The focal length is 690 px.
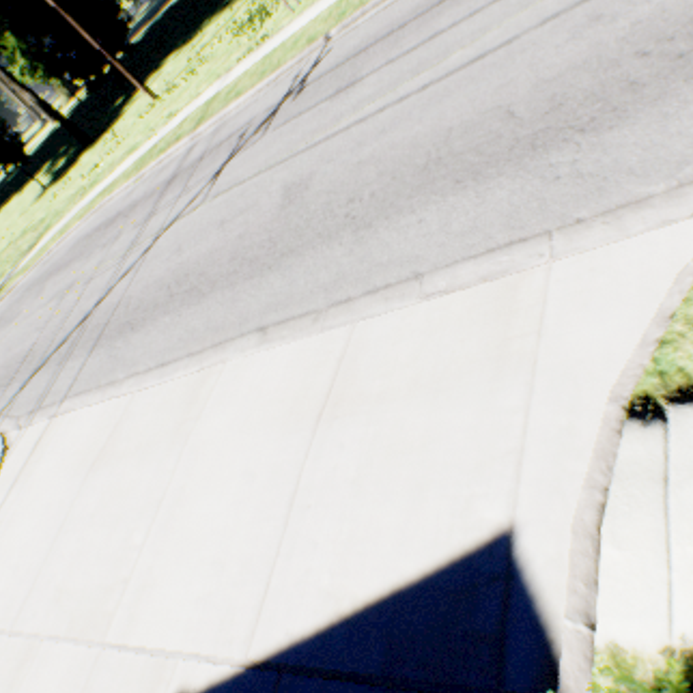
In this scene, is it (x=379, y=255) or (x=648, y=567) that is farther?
(x=379, y=255)

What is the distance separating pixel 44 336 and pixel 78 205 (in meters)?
9.71

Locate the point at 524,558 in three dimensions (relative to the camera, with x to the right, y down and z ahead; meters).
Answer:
(1.02, 1.20, 3.99)

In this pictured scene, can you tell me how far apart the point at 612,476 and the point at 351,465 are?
2.18m

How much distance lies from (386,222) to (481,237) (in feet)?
5.51

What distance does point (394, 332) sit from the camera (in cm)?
625

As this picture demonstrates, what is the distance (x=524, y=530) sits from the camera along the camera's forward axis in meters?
4.09

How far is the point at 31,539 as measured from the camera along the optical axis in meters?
9.00

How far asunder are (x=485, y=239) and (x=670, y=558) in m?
3.44

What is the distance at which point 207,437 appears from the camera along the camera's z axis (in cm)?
735

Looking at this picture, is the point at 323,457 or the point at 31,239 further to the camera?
the point at 31,239

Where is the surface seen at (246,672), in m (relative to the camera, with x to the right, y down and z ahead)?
(-0.72, 2.32, 5.02)

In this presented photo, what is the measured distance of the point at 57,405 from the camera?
1176 centimetres

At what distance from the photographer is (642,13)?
21.9ft

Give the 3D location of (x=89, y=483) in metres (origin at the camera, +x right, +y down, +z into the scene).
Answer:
(-3.23, 1.69, 8.74)

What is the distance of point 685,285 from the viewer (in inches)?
168

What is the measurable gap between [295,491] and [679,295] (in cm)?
329

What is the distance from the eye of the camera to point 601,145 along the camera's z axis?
19.2 feet

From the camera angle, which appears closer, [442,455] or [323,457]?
[442,455]

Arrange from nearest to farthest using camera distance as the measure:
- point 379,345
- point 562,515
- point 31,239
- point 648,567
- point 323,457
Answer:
point 648,567 → point 562,515 → point 323,457 → point 379,345 → point 31,239

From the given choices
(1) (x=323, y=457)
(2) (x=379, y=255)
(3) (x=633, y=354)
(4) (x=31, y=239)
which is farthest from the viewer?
(4) (x=31, y=239)

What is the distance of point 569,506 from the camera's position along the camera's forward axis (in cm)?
397

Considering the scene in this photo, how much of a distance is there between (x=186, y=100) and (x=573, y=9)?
17.5 m
